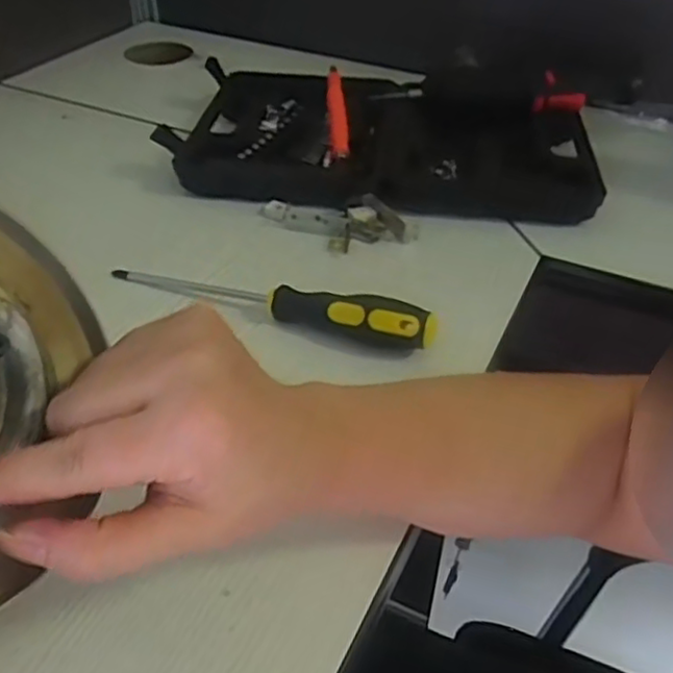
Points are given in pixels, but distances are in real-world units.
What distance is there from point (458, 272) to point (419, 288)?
0.040 m

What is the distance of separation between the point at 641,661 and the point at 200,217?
69.2 centimetres

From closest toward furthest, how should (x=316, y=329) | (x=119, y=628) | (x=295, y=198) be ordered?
1. (x=119, y=628)
2. (x=316, y=329)
3. (x=295, y=198)

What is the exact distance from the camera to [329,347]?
1.417 ft

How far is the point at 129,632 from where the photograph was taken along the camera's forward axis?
28.9cm

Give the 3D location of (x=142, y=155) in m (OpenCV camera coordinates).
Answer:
(-0.171, -0.159, 0.611)

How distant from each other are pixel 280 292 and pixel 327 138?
0.214 metres

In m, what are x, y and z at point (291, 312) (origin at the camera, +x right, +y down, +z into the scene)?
(-0.029, -0.016, 0.440)

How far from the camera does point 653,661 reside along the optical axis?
0.786 metres

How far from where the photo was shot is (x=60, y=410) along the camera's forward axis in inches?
8.71

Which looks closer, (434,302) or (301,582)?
(301,582)

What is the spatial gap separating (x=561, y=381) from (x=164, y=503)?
232mm

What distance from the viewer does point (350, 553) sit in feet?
1.046

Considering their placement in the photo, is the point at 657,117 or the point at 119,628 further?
the point at 657,117

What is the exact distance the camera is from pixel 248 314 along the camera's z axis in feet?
1.488

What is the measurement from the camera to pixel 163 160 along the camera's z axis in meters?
0.592

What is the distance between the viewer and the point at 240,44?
842mm

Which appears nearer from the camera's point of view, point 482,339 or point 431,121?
point 482,339

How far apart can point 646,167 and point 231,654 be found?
1.778ft

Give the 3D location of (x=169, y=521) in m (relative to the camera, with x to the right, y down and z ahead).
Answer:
(-0.053, 0.058, 0.219)

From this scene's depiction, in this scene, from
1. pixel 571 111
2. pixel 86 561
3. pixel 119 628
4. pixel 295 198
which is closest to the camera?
pixel 86 561

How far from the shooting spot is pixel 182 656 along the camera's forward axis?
28.3 centimetres

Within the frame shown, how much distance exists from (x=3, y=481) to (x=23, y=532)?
1.6cm
